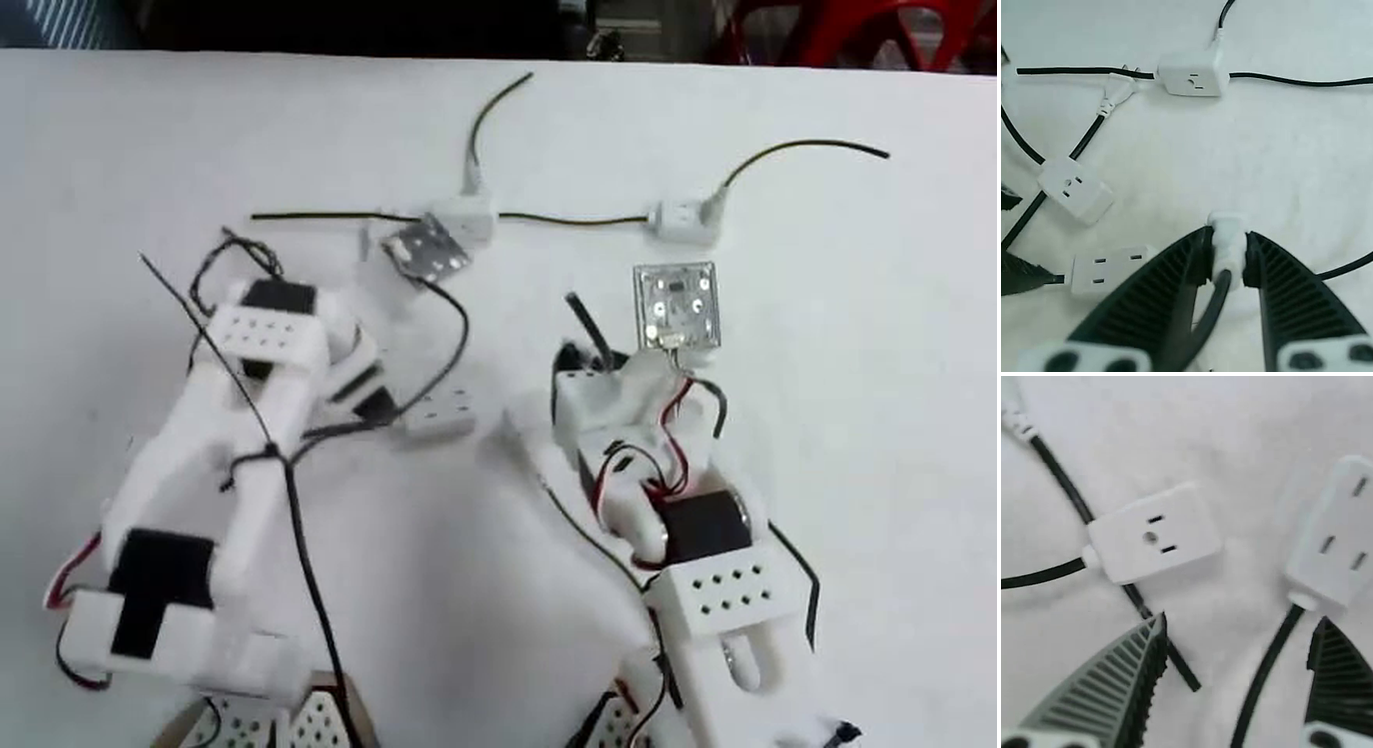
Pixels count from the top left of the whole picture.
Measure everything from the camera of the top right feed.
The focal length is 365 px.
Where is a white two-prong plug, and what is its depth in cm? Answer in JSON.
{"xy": [1226, 235], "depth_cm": 12.9}
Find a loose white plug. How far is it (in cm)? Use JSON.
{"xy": [1116, 93], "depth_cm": 29.7}
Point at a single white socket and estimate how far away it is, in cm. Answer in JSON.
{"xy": [1193, 81], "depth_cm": 27.2}
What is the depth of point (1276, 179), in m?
0.24
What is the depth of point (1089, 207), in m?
0.23
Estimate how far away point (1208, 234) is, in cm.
13.2
